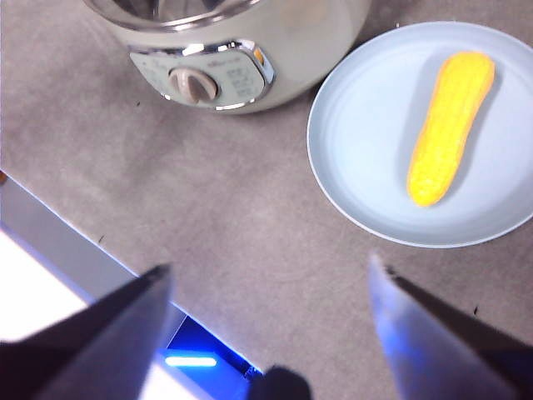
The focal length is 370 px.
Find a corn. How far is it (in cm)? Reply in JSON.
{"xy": [450, 125], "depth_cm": 28.6}
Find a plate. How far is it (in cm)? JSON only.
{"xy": [367, 166], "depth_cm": 33.1}
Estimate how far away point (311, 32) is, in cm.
29.4
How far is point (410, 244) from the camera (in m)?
0.286
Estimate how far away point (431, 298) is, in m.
0.086
